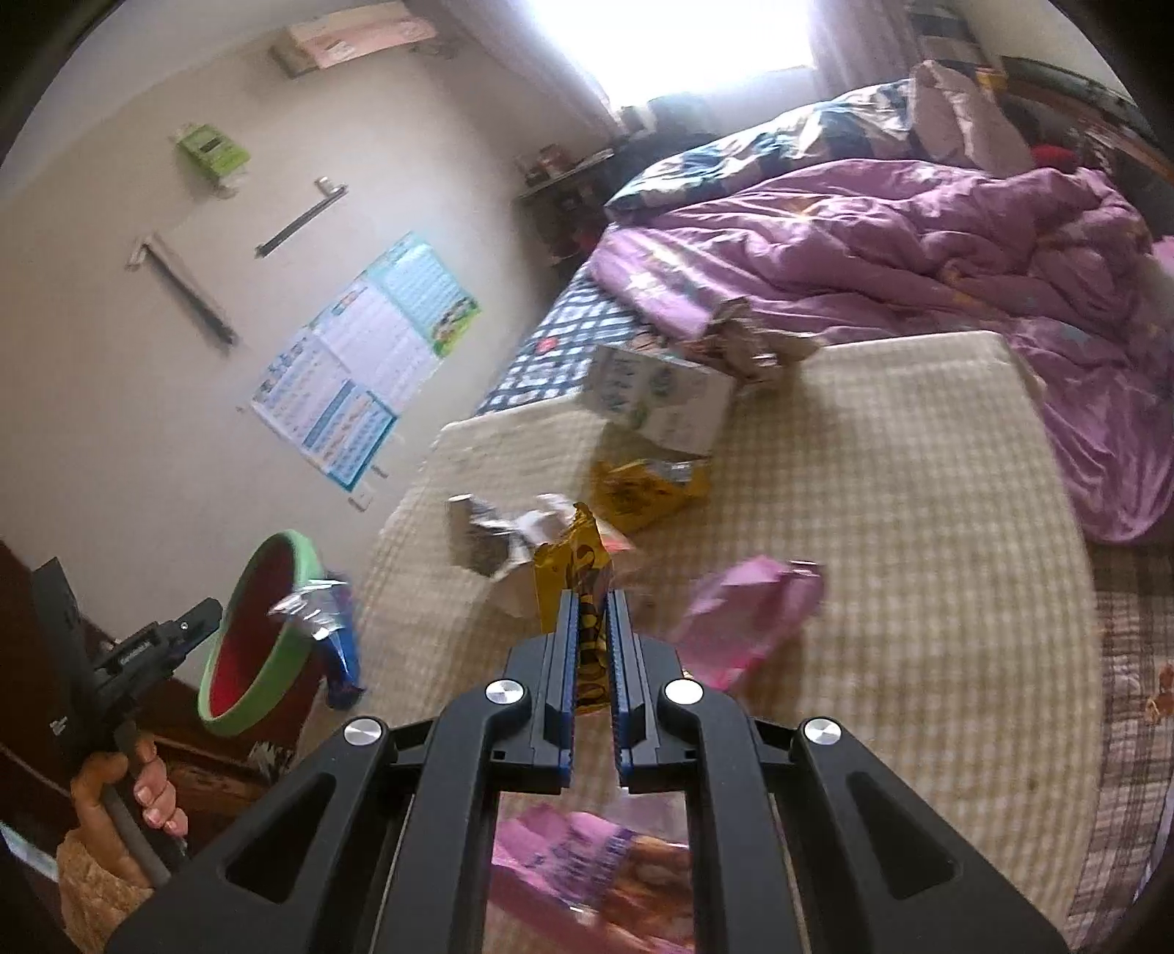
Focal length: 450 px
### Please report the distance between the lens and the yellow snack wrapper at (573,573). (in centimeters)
13.1 centimeters.

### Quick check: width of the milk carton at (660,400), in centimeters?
5.3 centimeters.

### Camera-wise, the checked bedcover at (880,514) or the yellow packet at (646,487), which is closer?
The checked bedcover.

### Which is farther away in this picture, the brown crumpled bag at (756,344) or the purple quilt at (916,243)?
The purple quilt.

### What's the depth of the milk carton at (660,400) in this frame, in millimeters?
265 millimeters.

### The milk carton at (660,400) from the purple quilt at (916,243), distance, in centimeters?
79.7 centimeters.

